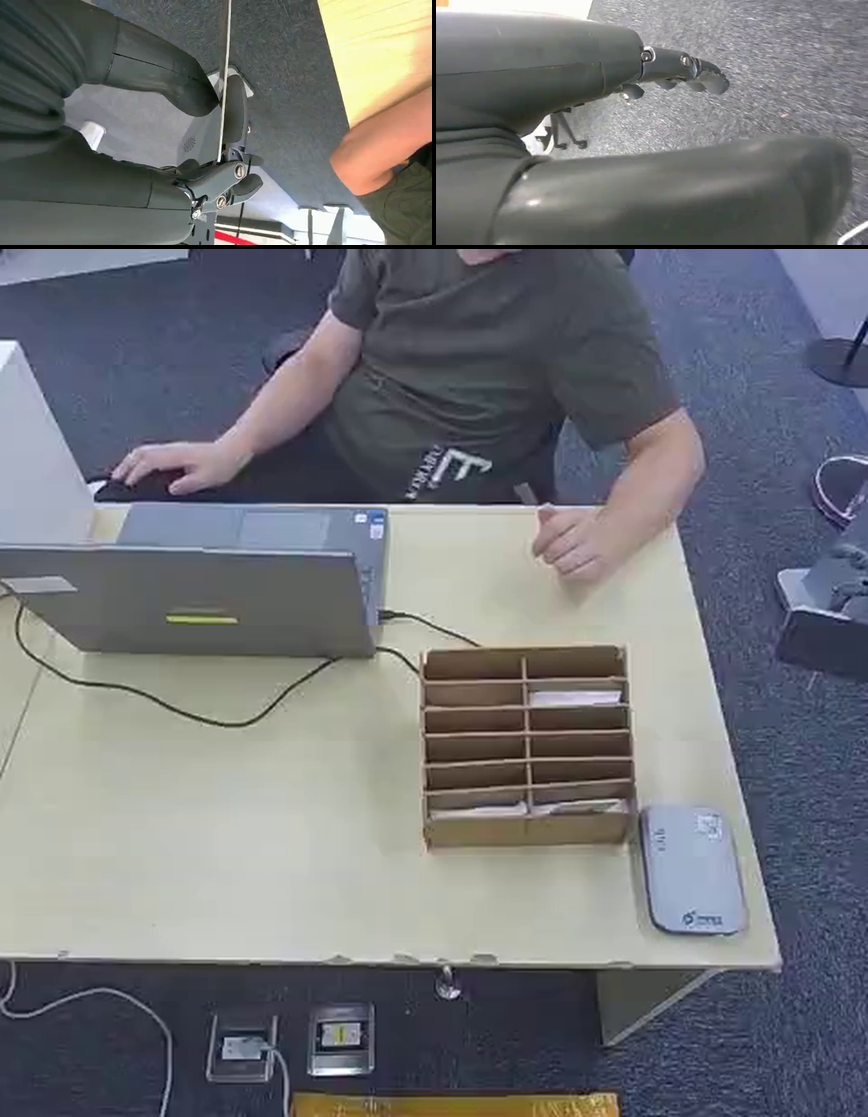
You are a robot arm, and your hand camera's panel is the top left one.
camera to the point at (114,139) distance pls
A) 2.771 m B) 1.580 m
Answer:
A) 2.771 m
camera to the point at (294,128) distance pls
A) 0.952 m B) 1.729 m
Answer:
B) 1.729 m
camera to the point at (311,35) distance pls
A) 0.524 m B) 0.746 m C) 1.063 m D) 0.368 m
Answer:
C) 1.063 m
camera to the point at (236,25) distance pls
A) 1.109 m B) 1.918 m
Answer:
A) 1.109 m
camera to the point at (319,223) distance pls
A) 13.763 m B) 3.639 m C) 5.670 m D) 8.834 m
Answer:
B) 3.639 m
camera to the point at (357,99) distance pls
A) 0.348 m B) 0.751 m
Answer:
A) 0.348 m
